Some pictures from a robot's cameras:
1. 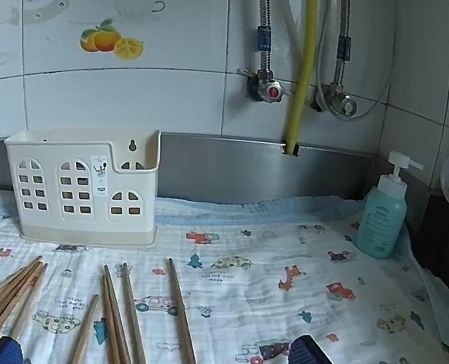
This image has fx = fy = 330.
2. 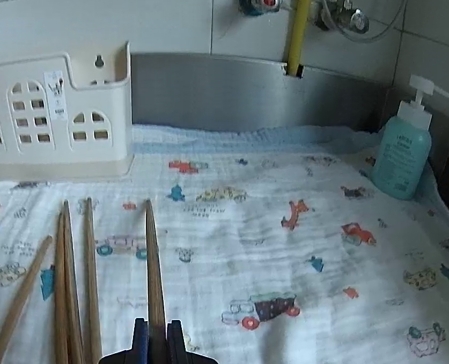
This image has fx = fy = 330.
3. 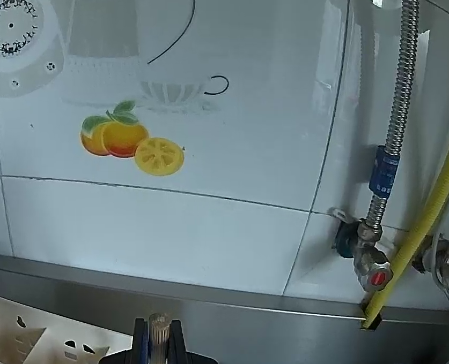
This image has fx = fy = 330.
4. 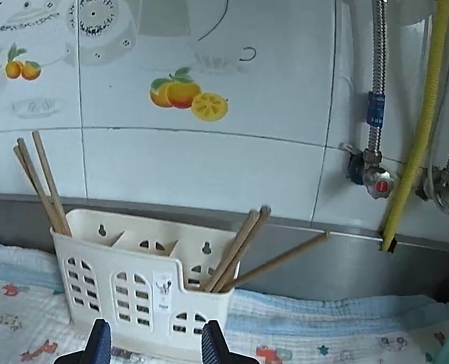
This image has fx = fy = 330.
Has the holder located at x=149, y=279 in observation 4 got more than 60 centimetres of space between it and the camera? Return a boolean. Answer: false
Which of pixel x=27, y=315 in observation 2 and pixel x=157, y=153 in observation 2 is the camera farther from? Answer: pixel x=157, y=153 in observation 2
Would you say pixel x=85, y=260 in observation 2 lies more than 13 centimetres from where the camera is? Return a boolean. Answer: true
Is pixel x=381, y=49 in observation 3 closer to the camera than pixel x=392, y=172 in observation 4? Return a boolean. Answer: true
